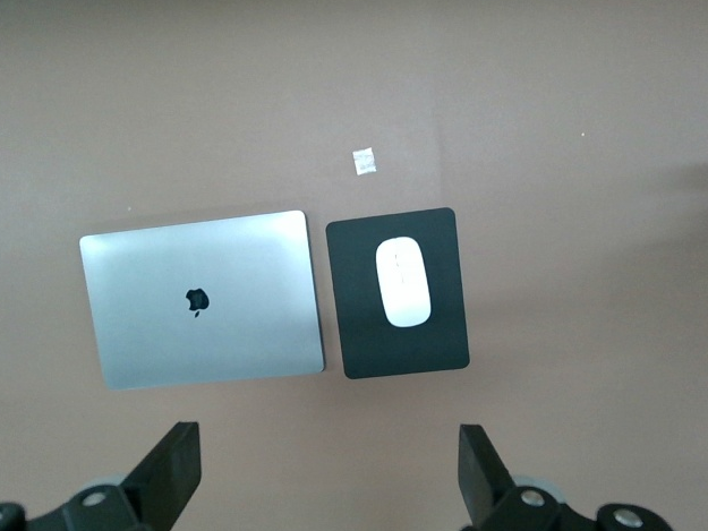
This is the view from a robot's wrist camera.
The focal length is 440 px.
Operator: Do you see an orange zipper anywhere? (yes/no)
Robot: No.
Operator: At which pixel can you see a closed silver laptop, and how far away, in mm?
Robot: x=202, y=298, 575 millimeters
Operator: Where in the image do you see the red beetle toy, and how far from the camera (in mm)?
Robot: Red beetle toy not visible.
Operator: Depth of the small pale scrap from the viewer?
Robot: 552 millimeters.
Operator: Point to the white mouse.
Robot: x=403, y=283
